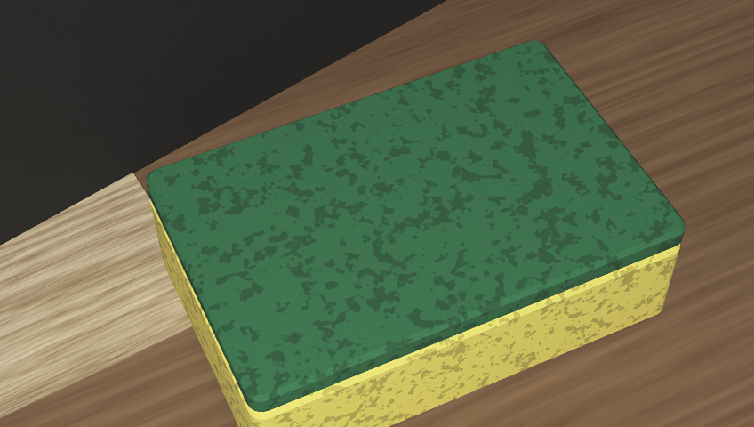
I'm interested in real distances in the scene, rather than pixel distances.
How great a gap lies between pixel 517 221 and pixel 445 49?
0.097 metres

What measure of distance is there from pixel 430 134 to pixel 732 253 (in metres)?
0.084

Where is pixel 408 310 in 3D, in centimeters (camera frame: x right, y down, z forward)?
(0.7, 2.0, 27.6)

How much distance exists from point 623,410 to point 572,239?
0.043 m

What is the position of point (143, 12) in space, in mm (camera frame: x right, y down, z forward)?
(-55, -47, 311)

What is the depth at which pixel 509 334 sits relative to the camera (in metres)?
0.287

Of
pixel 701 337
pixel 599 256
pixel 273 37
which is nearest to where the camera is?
pixel 599 256

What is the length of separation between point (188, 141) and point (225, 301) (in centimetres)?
8.5

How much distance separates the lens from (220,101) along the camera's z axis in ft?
1.146

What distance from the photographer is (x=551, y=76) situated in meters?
0.319

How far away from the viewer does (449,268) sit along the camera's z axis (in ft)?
0.926

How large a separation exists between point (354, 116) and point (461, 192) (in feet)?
0.111

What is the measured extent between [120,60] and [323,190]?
0.062 metres

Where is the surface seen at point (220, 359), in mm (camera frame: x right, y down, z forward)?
(-34, 32, 284)

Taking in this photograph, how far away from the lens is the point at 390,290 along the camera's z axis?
0.279 metres

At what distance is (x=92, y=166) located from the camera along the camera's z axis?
1.093 ft

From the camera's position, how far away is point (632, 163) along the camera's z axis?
0.301m

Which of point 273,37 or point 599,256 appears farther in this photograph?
point 273,37

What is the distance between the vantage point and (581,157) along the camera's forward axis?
302mm

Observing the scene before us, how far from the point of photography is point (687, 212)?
0.336m

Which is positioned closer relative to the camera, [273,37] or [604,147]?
[604,147]

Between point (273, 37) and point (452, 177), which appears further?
point (273, 37)

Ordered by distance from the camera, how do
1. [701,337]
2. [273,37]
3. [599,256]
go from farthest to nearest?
[273,37] > [701,337] > [599,256]
